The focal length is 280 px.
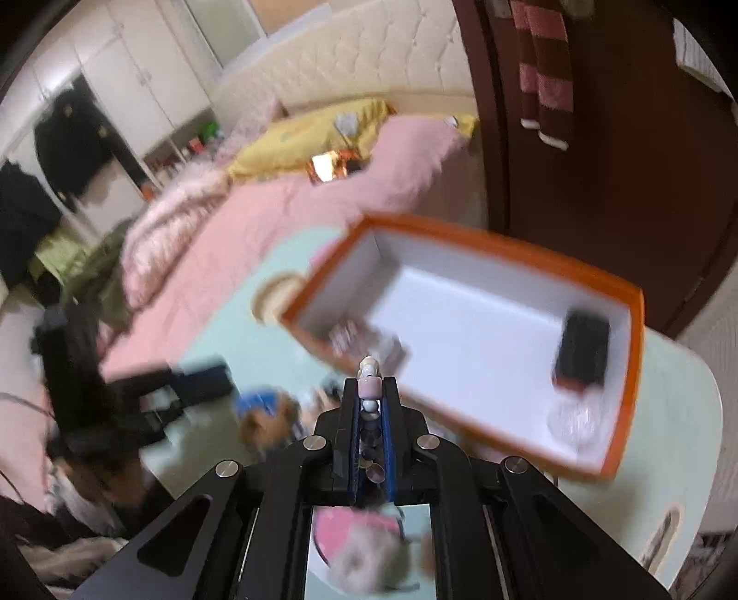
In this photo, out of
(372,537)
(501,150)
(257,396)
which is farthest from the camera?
(501,150)

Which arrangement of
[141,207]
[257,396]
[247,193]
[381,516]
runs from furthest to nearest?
1. [141,207]
2. [247,193]
3. [257,396]
4. [381,516]

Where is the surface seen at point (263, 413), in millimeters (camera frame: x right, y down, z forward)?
(-84, 79, 205)

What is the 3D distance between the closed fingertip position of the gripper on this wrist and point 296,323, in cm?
11.1

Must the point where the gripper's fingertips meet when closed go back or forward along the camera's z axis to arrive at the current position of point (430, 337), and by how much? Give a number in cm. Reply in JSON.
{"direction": "forward", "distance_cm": 10.9}

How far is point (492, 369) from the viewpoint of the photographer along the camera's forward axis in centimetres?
20.6

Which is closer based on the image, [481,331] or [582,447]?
[582,447]

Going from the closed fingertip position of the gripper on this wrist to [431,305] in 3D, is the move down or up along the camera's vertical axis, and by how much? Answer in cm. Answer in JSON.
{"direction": "up", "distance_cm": 4.4}

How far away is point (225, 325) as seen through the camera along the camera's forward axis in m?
0.324

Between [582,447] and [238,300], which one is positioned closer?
[582,447]

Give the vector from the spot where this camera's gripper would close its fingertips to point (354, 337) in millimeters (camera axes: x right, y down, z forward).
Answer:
(-14, -17, 103)

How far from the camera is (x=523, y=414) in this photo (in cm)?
17.8

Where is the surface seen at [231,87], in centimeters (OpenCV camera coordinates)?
(-80.3, -131.7, 111.5)

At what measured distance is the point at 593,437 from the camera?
125 millimetres

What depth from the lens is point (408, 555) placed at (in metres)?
0.144

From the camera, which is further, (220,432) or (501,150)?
(501,150)

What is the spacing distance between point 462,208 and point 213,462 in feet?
2.591

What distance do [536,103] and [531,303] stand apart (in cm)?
49.0

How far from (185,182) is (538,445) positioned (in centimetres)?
118.6

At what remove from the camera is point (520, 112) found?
19.44 inches

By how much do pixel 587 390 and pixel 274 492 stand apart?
19.4 cm

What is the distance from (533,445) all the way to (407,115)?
907mm

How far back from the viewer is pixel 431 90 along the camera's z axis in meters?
0.602

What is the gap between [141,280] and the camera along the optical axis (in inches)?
25.60

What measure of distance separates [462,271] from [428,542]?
22.0cm

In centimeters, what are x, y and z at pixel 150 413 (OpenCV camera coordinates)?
(-14.7, 6.6, 14.1)

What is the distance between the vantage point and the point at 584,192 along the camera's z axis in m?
0.528
